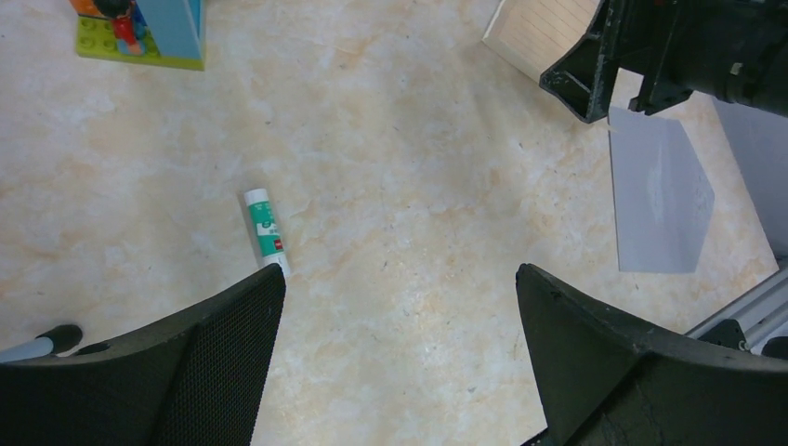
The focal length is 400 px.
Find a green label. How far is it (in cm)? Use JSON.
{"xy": [267, 229], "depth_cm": 34.9}
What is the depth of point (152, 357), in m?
0.070
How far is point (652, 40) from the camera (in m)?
0.277
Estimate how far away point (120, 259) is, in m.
0.326
